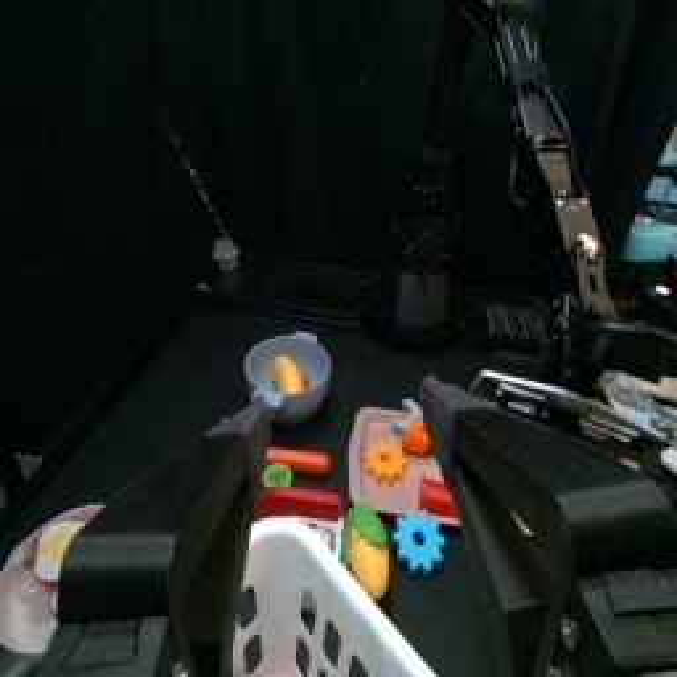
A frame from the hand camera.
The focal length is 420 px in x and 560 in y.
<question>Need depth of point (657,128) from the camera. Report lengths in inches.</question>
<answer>Point (657,128) sits about 31.0 in away.</answer>
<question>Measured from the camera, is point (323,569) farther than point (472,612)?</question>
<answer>no</answer>
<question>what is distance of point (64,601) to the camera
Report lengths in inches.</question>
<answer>The camera is 2.7 in from point (64,601).</answer>
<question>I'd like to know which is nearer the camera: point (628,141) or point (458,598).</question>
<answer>Closer: point (458,598)</answer>
